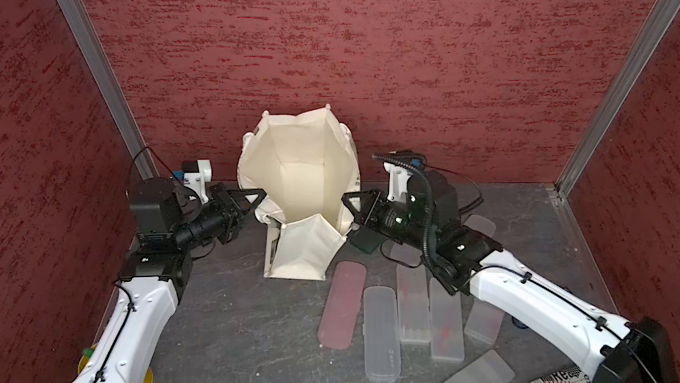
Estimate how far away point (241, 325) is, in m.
0.961
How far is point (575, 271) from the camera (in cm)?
105.9
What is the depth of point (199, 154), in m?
1.195
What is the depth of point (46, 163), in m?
0.818
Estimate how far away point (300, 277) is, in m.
0.933
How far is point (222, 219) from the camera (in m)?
0.692
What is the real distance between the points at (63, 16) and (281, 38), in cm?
43.6
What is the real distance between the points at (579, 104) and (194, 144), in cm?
99.2
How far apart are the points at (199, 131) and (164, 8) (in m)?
0.319
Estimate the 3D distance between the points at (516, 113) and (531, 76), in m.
0.101
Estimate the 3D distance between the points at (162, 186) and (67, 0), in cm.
53.9
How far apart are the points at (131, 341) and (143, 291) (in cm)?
8.0
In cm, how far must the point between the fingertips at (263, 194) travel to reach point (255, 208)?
4.2
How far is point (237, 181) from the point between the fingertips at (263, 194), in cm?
5.2
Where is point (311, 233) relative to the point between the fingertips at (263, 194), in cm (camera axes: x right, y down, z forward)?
8.4, 6.9, 2.6
